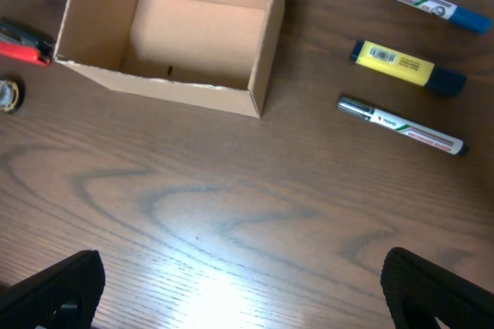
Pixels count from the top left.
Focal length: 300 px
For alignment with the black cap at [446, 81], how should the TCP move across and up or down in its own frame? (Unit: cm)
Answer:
right: 21.1; up: 2.2
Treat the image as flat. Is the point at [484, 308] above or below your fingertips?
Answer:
below
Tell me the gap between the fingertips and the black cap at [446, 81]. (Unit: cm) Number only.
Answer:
31.9
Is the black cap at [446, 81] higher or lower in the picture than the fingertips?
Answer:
higher
